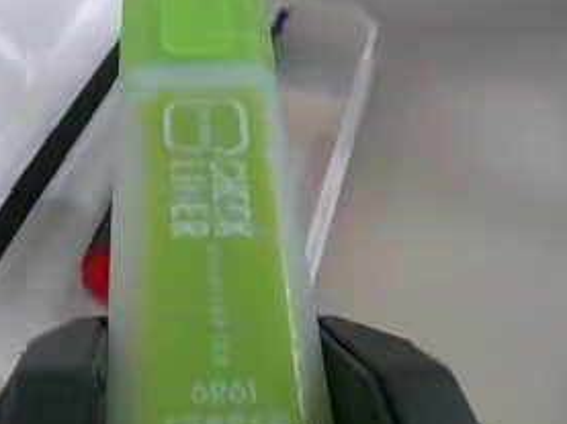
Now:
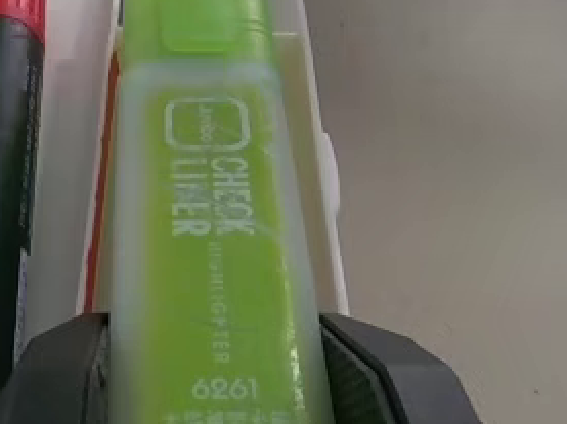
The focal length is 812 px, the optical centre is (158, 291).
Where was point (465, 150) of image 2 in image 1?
[464, 194]
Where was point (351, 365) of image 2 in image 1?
on the gripper
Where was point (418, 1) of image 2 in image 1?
[481, 101]
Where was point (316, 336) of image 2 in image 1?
on the gripper
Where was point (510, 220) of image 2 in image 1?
[473, 237]
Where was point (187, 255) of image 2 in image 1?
moved
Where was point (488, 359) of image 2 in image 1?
[420, 302]
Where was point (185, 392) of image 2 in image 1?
moved
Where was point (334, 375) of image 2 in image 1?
on the gripper
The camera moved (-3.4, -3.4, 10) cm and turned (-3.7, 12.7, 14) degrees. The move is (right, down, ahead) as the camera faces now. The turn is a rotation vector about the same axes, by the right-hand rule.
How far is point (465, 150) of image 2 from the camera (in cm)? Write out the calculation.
In image 1: (464, 194)
Lens distortion: small
Without the rotation = (464, 194) rotated by (3.7, -12.7, -14) degrees = (239, 100)
Parallax in x = 239 − 465 = -226 px
Pixels from centre = 239 − 158 = 81 px
Depth = (focal length × move right − pixels from centre × move ahead) ÷ parallax = (812 × (-3.4) − 81 × 10) ÷ (-226) = (-2760.8 − 810) ÷ (-226) = -3570.8 ÷ (-226) = 15.8 cm
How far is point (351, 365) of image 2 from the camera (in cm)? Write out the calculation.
In image 1: it moves with the camera, so can't triangulate
Depth by eye ≈ 8.1 cm
